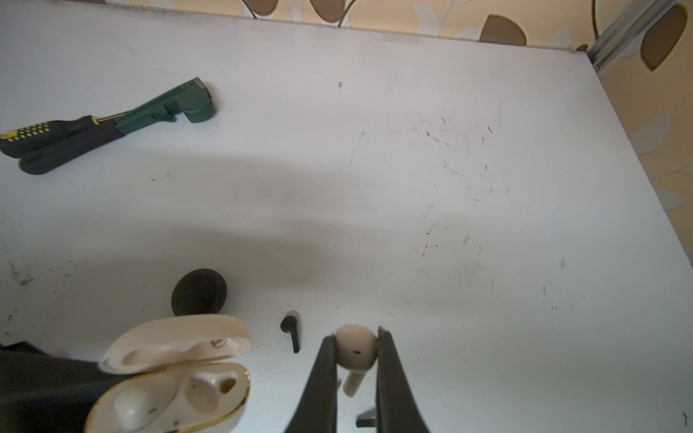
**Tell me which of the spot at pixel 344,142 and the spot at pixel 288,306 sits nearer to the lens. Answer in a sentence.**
From the camera's viewpoint, the closer of the spot at pixel 344,142 and the spot at pixel 288,306 is the spot at pixel 288,306.

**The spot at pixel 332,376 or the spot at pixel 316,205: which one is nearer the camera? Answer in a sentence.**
Measured from the camera, the closer of the spot at pixel 332,376 and the spot at pixel 316,205 is the spot at pixel 332,376.

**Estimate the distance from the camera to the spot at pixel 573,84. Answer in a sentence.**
The spot at pixel 573,84 lies at roughly 42.3 cm from the camera.

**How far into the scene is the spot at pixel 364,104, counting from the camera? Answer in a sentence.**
The spot at pixel 364,104 sits 37.3 cm from the camera.

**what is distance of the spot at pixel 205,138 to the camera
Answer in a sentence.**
The distance from the camera to the spot at pixel 205,138 is 33.0 cm.

